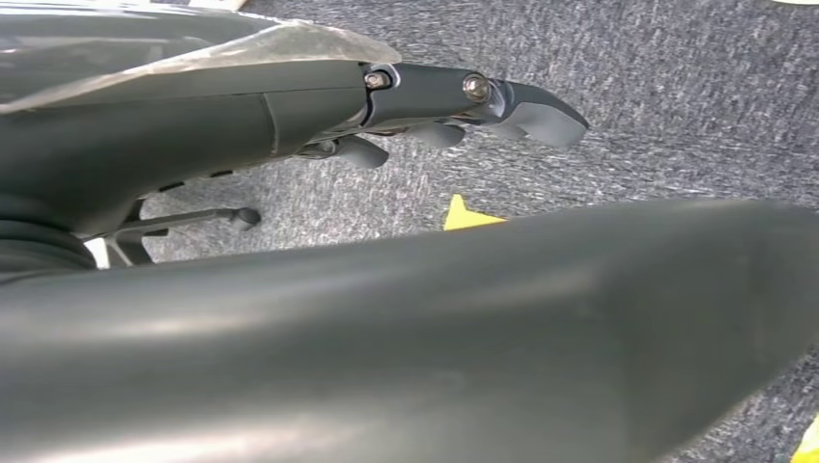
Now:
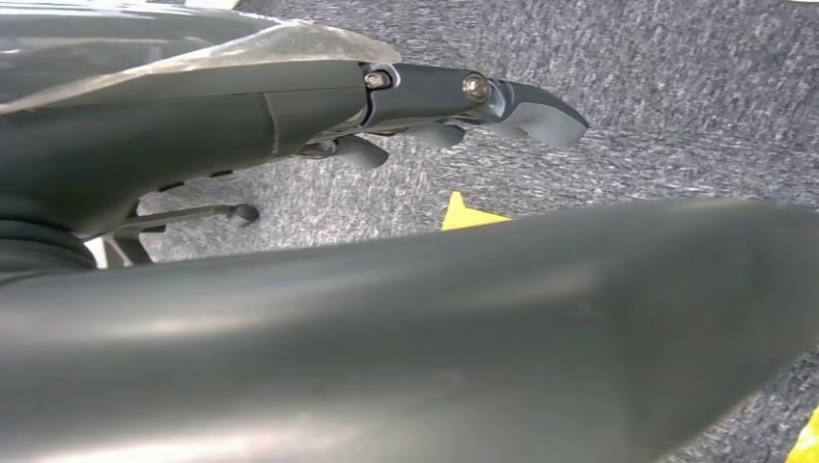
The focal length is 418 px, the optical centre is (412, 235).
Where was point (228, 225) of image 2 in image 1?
[230, 228]
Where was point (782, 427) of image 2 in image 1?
[786, 430]
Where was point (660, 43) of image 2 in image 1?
[659, 46]
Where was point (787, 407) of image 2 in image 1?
[790, 409]
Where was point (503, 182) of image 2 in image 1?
[504, 185]
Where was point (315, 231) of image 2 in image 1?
[316, 235]
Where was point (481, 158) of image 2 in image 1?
[482, 161]
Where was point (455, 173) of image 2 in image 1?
[456, 175]
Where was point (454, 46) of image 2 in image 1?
[454, 50]
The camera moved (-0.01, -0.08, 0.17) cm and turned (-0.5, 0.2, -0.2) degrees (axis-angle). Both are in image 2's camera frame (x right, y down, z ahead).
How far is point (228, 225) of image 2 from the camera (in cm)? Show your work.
Same point in image 1: (230, 228)
Lens distortion: small
With the camera's turn undone = (230, 228) rotated by (0.5, -0.2, 0.2) degrees = (228, 224)
Parallax in y = 224 - 225 = -1 px, too small to triangulate
Depth ≈ 47.0 cm
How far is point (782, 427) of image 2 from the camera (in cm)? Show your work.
Same point in image 1: (786, 430)
Lens distortion: small
With the camera's turn undone = (786, 430) rotated by (0.5, -0.2, 0.2) degrees = (781, 426)
Parallax in x = 781 - 782 = -1 px, too small to triangulate
Depth ≈ 52.5 cm
